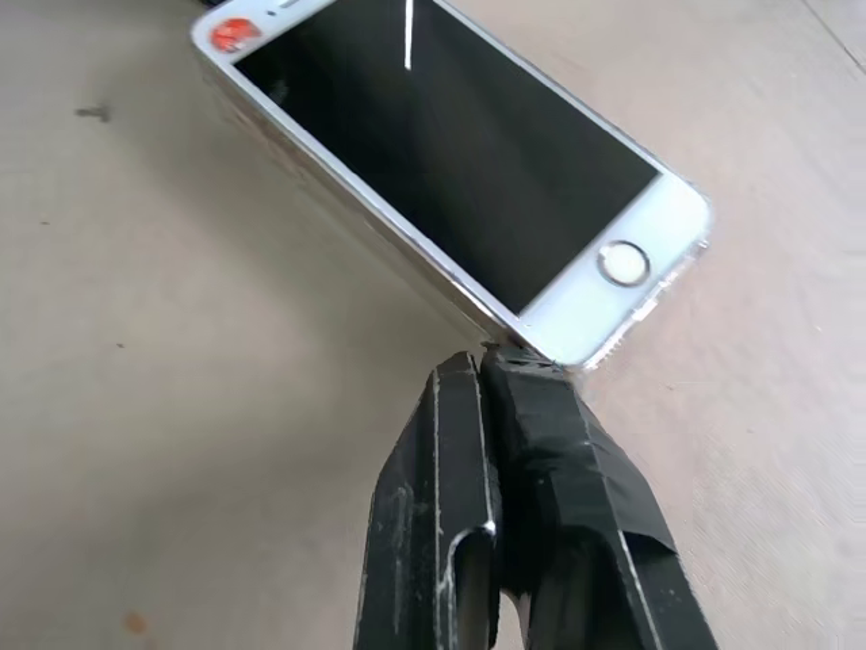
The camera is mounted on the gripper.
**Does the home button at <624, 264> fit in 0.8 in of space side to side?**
Yes.

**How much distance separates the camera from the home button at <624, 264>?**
It's roughly 10.5 cm from the lens.

